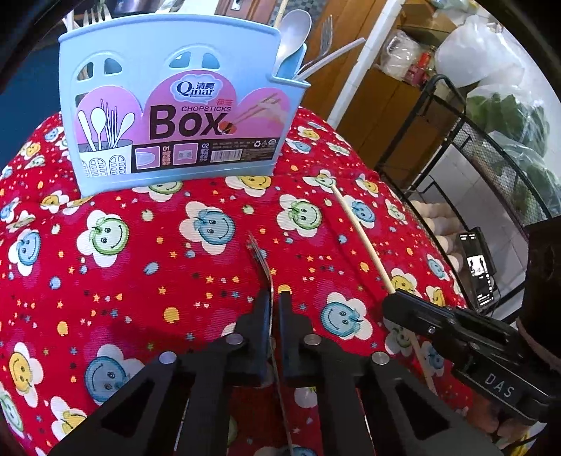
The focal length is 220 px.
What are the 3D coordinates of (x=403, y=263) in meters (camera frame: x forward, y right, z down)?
(0.183, 0.123, 0.022)

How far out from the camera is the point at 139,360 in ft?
0.267

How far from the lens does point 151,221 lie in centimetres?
12.4

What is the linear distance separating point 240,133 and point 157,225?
0.296ft

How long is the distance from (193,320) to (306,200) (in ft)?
0.430

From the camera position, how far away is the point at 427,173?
0.495 m

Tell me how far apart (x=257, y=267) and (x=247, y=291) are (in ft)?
0.063

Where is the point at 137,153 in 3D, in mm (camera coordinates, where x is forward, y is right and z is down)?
(118, -96, -60)

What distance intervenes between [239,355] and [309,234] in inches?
4.48

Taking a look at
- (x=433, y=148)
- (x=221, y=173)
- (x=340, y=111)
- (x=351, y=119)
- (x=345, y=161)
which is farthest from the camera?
(x=340, y=111)

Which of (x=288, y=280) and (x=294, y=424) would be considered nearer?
(x=294, y=424)

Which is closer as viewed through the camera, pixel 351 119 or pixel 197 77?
pixel 197 77

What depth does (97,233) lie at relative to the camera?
10.3 centimetres

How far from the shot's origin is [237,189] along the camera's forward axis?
0.167 m

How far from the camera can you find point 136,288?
0.337 feet

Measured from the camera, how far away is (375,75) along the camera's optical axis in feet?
2.662

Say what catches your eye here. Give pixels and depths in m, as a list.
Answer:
- blue utensil box (175, 105): 0.105 m
- desk (105, 280): 0.097 m
- metal fork (261, 259): 0.141 m

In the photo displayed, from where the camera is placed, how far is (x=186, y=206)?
5.55 inches
